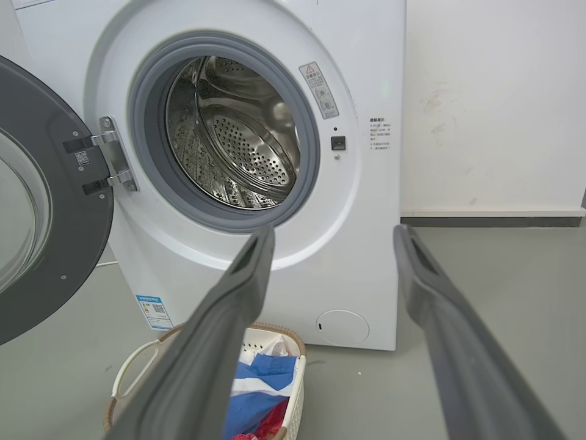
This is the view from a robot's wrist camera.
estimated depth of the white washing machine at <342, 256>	54.5 cm
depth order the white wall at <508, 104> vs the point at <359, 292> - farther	the white wall at <508, 104>
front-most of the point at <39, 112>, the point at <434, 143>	the point at <39, 112>
